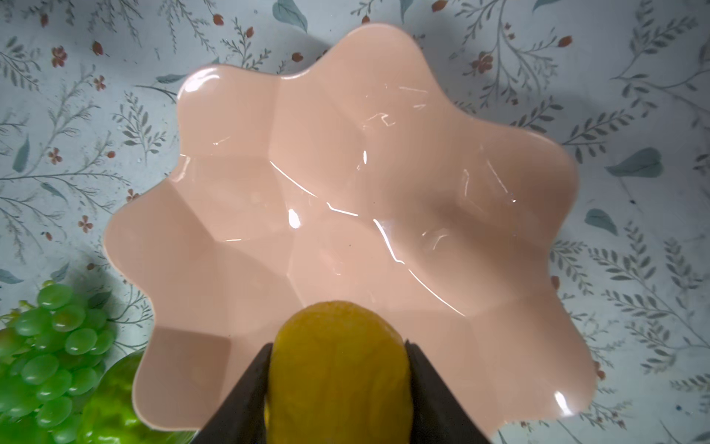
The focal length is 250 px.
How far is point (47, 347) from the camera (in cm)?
18.9
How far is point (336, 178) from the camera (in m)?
0.174
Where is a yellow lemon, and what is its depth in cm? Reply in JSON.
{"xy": [337, 369], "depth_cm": 7.4}
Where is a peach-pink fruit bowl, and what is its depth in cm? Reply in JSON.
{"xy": [346, 184], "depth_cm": 17.5}
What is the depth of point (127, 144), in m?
0.211
